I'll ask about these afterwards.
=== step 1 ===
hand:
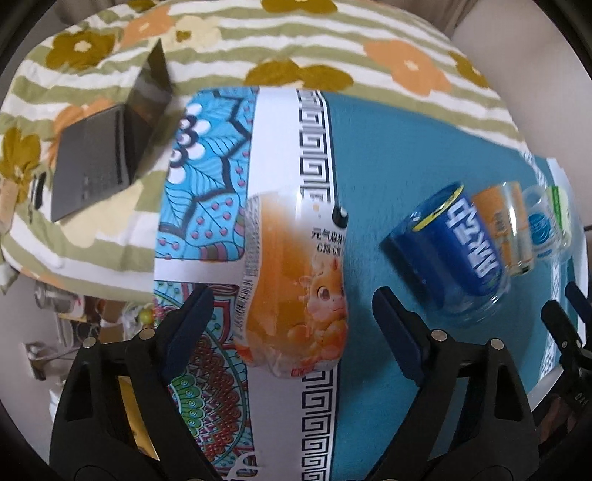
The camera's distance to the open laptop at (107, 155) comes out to 14 inches.
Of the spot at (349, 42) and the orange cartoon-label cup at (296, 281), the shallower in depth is the orange cartoon-label cup at (296, 281).
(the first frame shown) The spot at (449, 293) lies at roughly 4 inches from the camera.
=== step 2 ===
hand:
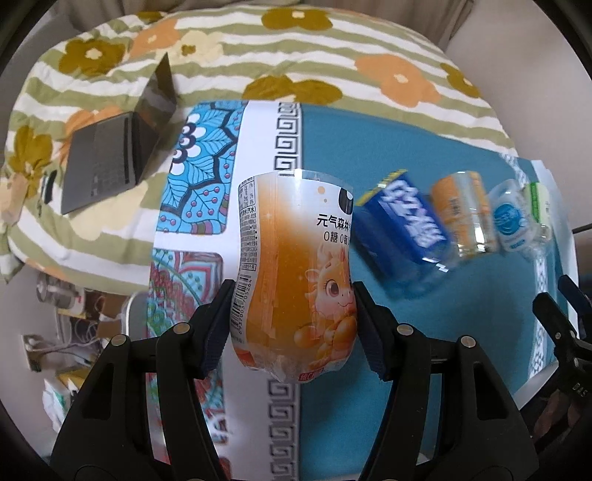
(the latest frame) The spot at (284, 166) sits 8 inches from the camera.
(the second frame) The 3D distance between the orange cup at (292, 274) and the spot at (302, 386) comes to 5 inches.
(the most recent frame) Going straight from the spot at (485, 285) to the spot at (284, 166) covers 11 inches.
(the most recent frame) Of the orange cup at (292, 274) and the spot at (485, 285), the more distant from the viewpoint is the spot at (485, 285).
